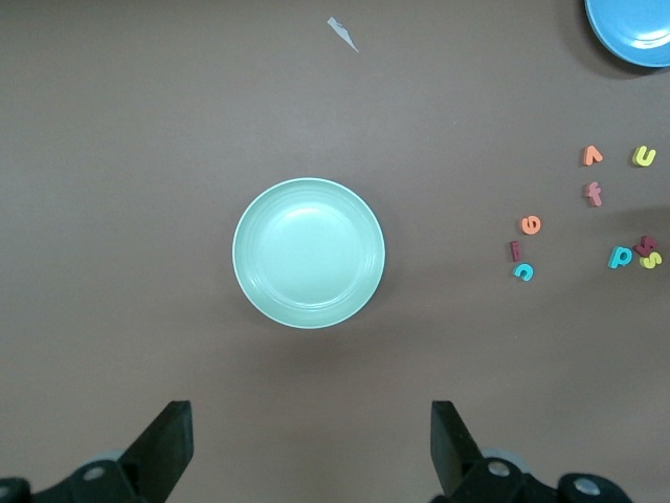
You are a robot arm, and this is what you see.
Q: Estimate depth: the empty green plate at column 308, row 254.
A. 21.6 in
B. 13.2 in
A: A
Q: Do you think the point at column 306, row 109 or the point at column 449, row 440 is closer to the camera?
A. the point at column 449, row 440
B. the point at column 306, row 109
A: A
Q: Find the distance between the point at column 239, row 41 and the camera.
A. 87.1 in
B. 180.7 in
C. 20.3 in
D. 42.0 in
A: C
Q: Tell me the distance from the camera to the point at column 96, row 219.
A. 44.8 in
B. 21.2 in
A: B
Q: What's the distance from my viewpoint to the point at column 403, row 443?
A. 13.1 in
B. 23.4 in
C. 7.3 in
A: B
